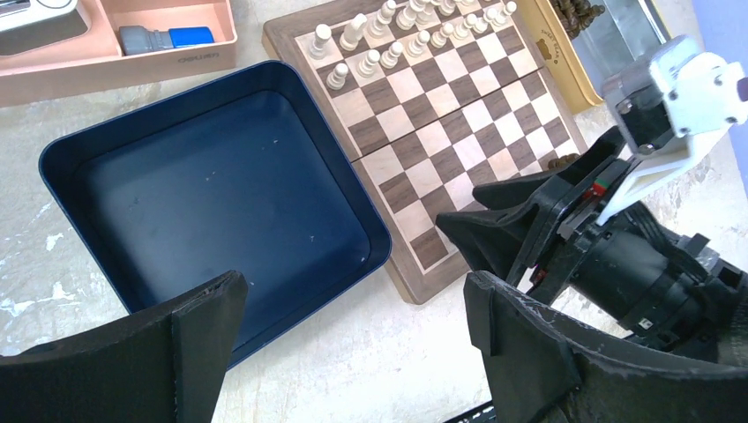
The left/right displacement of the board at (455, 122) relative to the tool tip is 85 millimetres right.
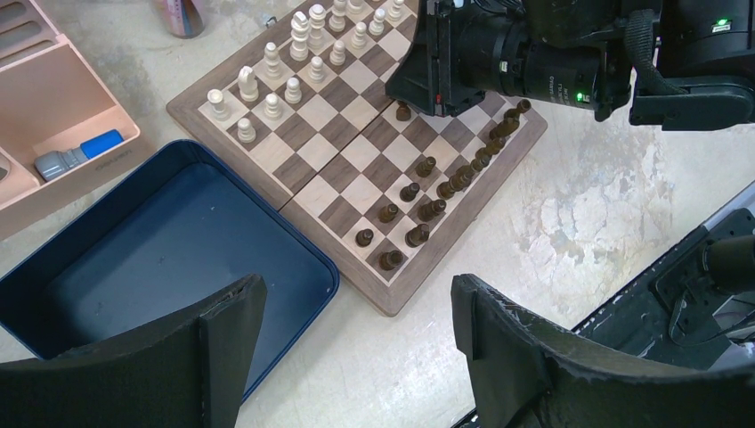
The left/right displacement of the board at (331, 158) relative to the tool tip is 42 millimetres left.
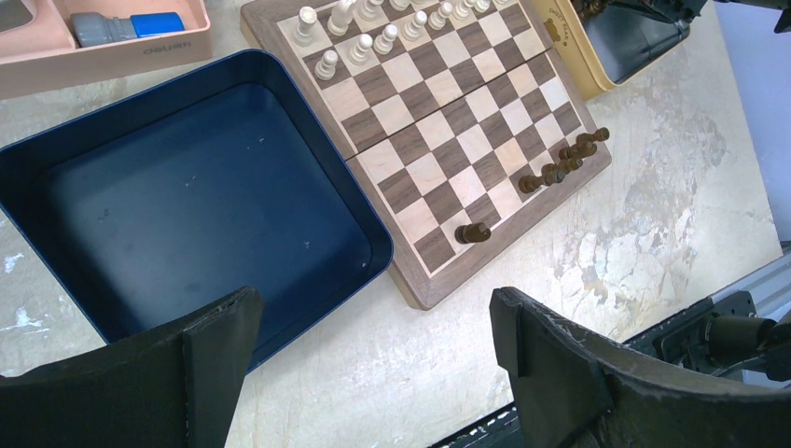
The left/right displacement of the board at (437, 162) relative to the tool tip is 41 millimetres right.
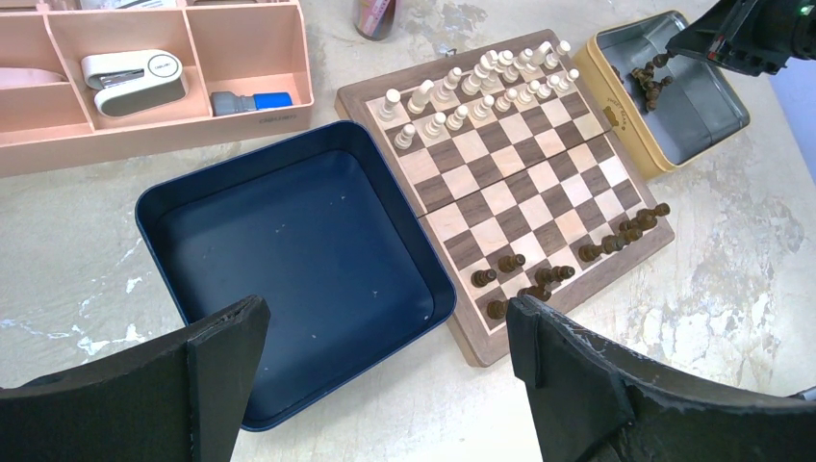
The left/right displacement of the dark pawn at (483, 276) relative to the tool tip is 69 millimetres right.
